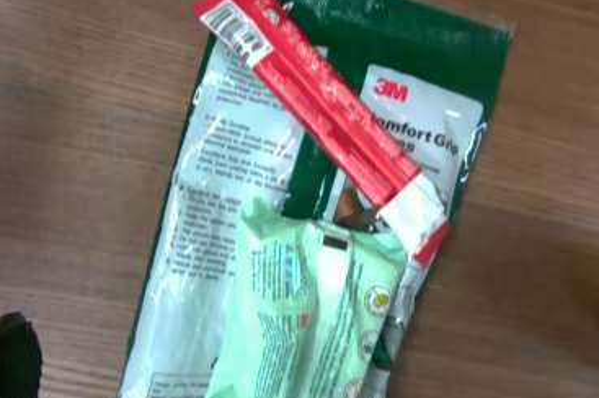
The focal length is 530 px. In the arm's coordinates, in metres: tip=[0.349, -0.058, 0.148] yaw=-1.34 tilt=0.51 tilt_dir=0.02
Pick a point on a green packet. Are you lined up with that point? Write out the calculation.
Green packet: pixel (317, 269)
Spot straight below the gripper: (302, 250)
Error right in the picture: about 0.006 m
Error up in the picture: about -0.008 m
Picture right, in the arm's axes = (cos(yaw), sin(yaw)) = (cos(-1.34), sin(-1.34)) = (0.229, -0.973)
Picture up, in the arm's axes = (-sin(yaw), cos(yaw)) = (0.973, 0.229)
Move = error right * picture right + error up * picture up = 0.006 * (0.229, -0.973) + (-0.008) * (0.973, 0.229) = (-0.006, -0.008) m
New position = tip + move = (0.349, -0.058) + (-0.006, -0.008) = (0.343, -0.066) m
Distance to move = sqrt((-0.006)^2 + (-0.008)^2) = 0.010 m
Lined up (within 0.02 m)? 0.010 < 0.02, so yes
